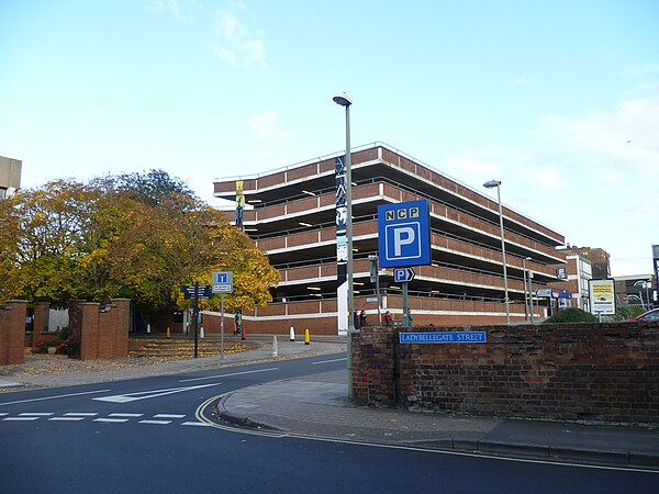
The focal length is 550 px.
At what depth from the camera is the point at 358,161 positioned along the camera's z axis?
44188 millimetres

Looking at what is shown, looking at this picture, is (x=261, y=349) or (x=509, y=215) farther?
(x=509, y=215)

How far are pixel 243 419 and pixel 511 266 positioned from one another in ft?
181

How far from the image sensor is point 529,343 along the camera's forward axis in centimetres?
934

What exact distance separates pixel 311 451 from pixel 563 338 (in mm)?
4563

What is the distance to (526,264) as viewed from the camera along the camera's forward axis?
66.1m

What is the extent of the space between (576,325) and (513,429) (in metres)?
2.07

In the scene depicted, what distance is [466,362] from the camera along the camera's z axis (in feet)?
32.1

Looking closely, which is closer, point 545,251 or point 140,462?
point 140,462

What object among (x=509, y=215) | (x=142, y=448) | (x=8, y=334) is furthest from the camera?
(x=509, y=215)

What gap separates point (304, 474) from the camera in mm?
6355

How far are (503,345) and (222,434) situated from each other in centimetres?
494

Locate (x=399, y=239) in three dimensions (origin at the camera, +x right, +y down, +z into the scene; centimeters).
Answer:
(144, -15, 1142)

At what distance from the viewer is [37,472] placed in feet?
21.1

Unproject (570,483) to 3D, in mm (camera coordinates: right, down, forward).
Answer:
(2593, 2546, 5957)

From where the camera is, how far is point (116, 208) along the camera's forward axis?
28.2 meters

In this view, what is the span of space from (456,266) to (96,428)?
45.8 m

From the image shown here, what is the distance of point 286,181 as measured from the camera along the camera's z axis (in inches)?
1969

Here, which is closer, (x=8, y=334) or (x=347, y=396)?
(x=347, y=396)

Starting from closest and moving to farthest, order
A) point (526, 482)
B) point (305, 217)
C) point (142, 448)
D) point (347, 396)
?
point (526, 482)
point (142, 448)
point (347, 396)
point (305, 217)

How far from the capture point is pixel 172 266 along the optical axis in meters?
29.9

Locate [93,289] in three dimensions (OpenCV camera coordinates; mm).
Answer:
(-11604, 2083, 27281)

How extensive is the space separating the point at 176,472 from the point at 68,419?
4849mm
